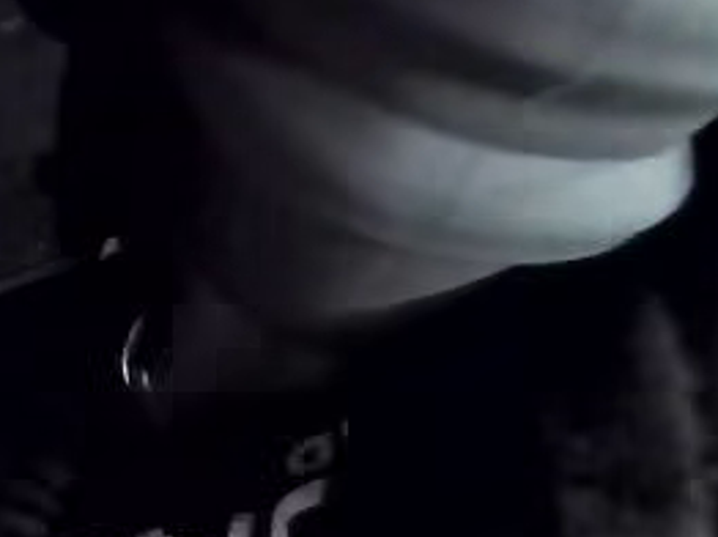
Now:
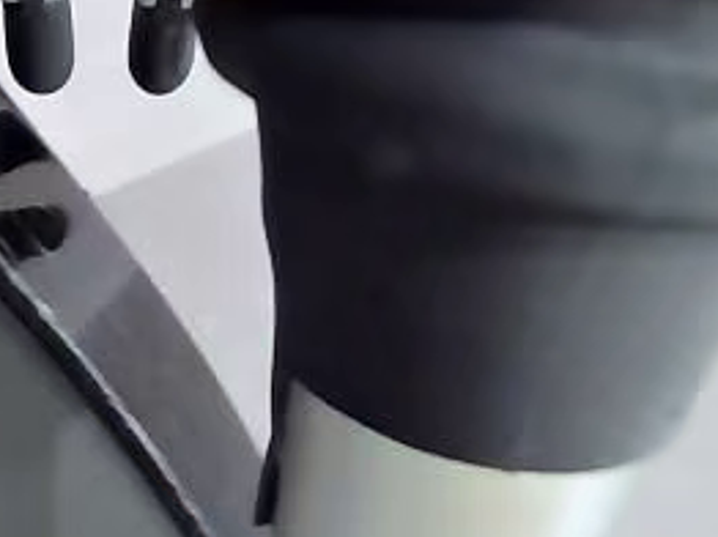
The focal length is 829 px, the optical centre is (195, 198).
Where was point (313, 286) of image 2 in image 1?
on the gripper
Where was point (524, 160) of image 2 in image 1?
moved
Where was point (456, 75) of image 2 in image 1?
moved
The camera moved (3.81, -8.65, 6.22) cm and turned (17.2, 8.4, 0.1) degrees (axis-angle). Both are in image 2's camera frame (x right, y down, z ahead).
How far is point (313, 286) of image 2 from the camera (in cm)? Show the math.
In image 1: it moves with the camera, so can't triangulate
Depth by eye ≈ 7.3 cm
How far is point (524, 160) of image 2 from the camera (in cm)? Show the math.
In image 1: it moved, so can't triangulate
Depth by eye ≈ 5.9 cm
